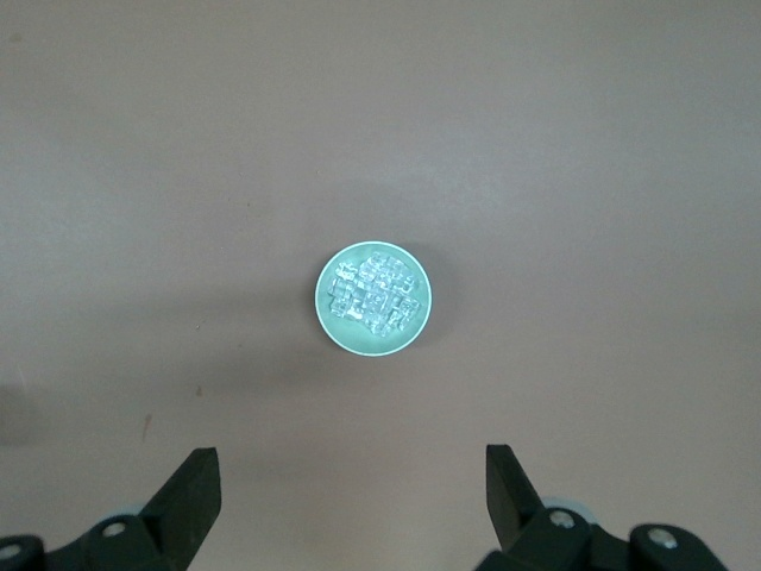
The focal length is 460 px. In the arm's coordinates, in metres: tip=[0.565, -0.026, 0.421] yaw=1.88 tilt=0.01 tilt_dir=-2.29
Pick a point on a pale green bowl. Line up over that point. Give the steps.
Pale green bowl: pixel (352, 336)
Where the gripper would land: (373, 302)
Offset right in the image ≈ -0.026 m
Offset up in the image ≈ -0.041 m
Image right, in the arm's axes = (cos(yaw), sin(yaw)) = (cos(1.88), sin(1.88)) = (-0.304, 0.953)
Image up, in the arm's axes = (-sin(yaw), cos(yaw)) = (-0.953, -0.304)
Move = offset right × image right + offset up × image up = -0.026 × (-0.304, 0.953) + (-0.041) × (-0.953, -0.304) = (0.047, -0.012) m
New position = tip + move = (0.565, -0.026) + (0.047, -0.012) = (0.612, -0.038) m
Distance to move = √(0.047² + (-0.012)²) = 0.049 m
Lined up to begin with (within 0.02 m)? 0.049 ≥ 0.02, so no
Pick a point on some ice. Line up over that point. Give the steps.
Ice: pixel (371, 292)
Where the gripper would land: (373, 302)
Offset right in the image ≈ -0.002 m
Offset up in the image ≈ 0.012 m
Image right, in the arm's axes = (cos(yaw), sin(yaw)) = (cos(1.88), sin(1.88)) = (-0.304, 0.953)
Image up, in the arm's axes = (-sin(yaw), cos(yaw)) = (-0.953, -0.304)
Move = offset right × image right + offset up × image up = -0.002 × (-0.304, 0.953) + 0.012 × (-0.953, -0.304) = (-0.011, -0.006) m
New position = tip + move = (0.565, -0.026) + (-0.011, -0.006) = (0.554, -0.032) m
Distance to move = √((-0.011)² + (-0.006)²) = 0.013 m
Lined up to begin with (within 0.02 m)? 0.013 < 0.02, so yes
